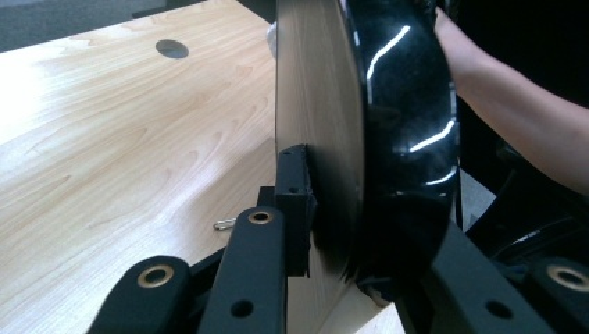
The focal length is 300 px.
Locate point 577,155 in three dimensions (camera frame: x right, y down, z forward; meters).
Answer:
(0.321, -0.014, 0.339)

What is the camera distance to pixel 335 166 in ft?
0.24

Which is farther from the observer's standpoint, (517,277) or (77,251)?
(77,251)

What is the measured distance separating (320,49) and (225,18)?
1.928 ft

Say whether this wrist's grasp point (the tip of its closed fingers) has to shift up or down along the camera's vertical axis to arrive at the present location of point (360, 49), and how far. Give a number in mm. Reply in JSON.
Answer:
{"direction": "up", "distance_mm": 23}

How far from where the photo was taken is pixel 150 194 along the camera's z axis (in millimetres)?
320

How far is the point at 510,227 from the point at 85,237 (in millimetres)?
633

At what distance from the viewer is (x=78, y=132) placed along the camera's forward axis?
0.33 meters

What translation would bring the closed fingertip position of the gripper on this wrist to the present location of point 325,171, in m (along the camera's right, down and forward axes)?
(-0.001, -0.001, -0.030)

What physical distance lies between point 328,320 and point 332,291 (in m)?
0.01

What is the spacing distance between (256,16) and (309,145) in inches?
24.47

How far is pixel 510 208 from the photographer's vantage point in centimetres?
51.1

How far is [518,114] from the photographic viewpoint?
34.9 centimetres

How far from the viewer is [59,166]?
302mm

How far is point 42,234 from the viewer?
26.2 cm

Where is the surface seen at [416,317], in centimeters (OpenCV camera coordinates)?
(2.7, 3.3, 6.5)

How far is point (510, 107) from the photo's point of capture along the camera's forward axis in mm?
349

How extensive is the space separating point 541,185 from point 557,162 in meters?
0.08

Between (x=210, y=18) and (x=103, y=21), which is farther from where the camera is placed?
(x=103, y=21)

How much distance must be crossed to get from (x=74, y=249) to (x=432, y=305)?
1.000 feet

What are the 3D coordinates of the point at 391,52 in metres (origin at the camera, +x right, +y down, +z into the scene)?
(0.017, -0.021, 0.054)

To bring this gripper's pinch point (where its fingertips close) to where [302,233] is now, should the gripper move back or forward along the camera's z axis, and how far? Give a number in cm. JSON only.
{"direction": "back", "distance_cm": 2.8}

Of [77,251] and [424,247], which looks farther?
[77,251]

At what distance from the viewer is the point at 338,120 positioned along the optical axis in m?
0.07

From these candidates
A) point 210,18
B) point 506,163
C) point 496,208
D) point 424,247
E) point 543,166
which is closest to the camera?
point 424,247

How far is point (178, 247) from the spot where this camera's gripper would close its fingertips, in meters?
0.24

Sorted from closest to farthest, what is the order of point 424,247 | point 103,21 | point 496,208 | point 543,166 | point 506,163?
point 424,247 < point 543,166 < point 506,163 < point 496,208 < point 103,21
